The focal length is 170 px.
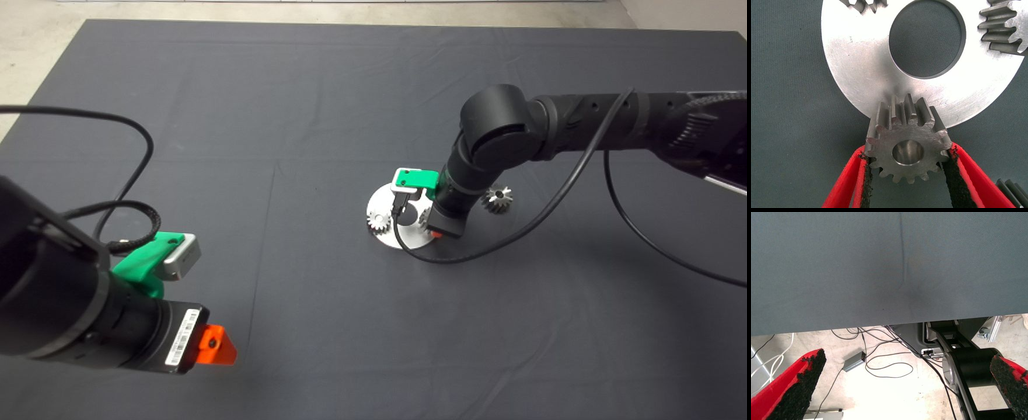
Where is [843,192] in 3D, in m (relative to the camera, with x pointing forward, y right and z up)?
(0.064, -0.019, -0.035)

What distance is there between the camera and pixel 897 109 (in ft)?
0.26

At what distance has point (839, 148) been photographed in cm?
14.5

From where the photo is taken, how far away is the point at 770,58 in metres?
0.12

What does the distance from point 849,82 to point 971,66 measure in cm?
8.4

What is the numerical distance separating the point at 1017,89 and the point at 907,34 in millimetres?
95

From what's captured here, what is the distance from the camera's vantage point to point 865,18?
3.98 inches

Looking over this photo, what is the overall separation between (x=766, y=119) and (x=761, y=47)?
56mm

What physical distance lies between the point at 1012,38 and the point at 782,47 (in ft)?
0.46

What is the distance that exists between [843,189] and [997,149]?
0.14m

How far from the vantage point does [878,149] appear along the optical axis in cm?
7.8

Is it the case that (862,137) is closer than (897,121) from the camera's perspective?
No

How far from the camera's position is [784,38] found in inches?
4.38

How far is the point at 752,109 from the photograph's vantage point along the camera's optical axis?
0.427 feet

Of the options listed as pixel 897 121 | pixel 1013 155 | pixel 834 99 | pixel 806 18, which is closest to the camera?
pixel 897 121

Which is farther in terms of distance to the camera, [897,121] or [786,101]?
[786,101]

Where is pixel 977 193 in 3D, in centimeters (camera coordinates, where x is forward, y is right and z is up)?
(6.3, 3.3, -3.5)

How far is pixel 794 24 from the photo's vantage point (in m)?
0.11

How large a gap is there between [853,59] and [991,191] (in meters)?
0.10

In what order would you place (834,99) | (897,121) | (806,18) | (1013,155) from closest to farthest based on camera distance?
(897,121), (806,18), (834,99), (1013,155)

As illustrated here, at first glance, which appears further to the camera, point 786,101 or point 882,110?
point 786,101

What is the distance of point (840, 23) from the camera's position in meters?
0.10

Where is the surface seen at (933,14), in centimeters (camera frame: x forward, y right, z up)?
(10.7, 2.7, 5.7)
